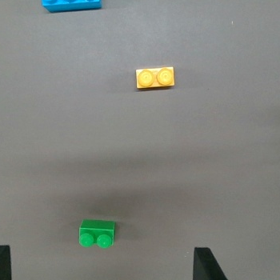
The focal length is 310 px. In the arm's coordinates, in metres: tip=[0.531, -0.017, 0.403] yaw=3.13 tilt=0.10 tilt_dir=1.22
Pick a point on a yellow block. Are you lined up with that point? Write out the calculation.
Yellow block: pixel (155, 78)
Going straight down, the gripper lands at: (125, 128)
Error right in the picture ≈ 0.052 m
Error up in the picture ≈ 0.090 m
Picture right, in the arm's axes = (cos(yaw), sin(yaw)) = (cos(3.13), sin(3.13)) = (-1.000, 0.012)
Picture up, in the arm's axes = (-sin(yaw), cos(yaw)) = (-0.012, -1.000)
Move = error right × picture right + error up × picture up = 0.052 × (-1.000, 0.012) + 0.090 × (-0.012, -1.000) = (-0.053, -0.089) m
New position = tip + move = (0.531, -0.017) + (-0.053, -0.089) = (0.478, -0.106) m
Distance to move = √((-0.053)² + (-0.089)²) = 0.104 m
Lined up (within 0.02 m)? 0.104 ≥ 0.02, so no
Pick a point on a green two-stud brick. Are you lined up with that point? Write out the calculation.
Green two-stud brick: pixel (97, 233)
Going straight down, the gripper lands at: (125, 128)
Error right in the picture ≈ -0.055 m
Error up in the picture ≈ -0.188 m
Picture right, in the arm's axes = (cos(yaw), sin(yaw)) = (cos(3.13), sin(3.13)) = (-1.000, 0.012)
Picture up, in the arm's axes = (-sin(yaw), cos(yaw)) = (-0.012, -1.000)
Move = error right × picture right + error up × picture up = -0.055 × (-1.000, 0.012) + (-0.188) × (-0.012, -1.000) = (0.057, 0.187) m
New position = tip + move = (0.531, -0.017) + (0.057, 0.187) = (0.588, 0.170) m
Distance to move = √(0.057² + 0.187²) = 0.195 m
Lined up (within 0.02 m)? 0.195 ≥ 0.02, so no
